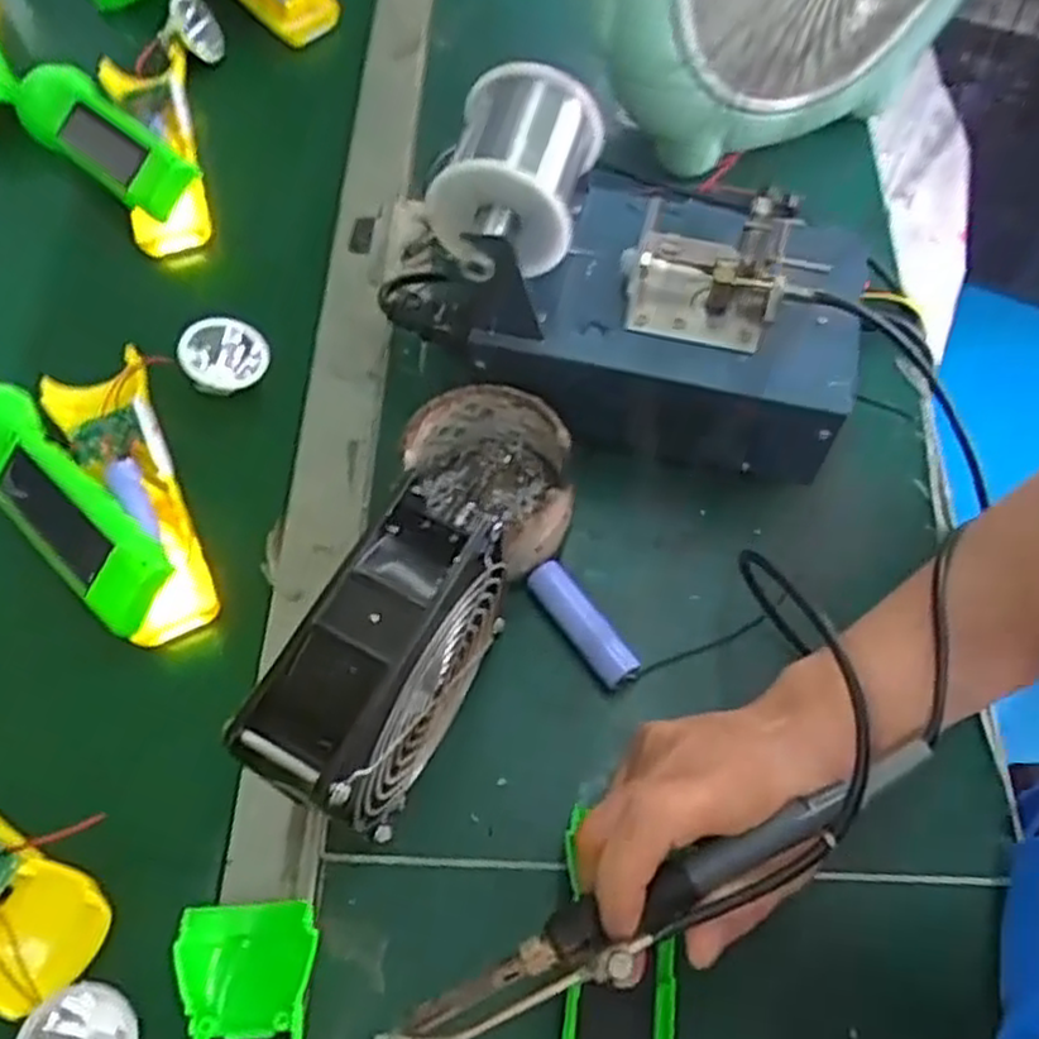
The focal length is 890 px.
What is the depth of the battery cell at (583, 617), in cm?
41.6
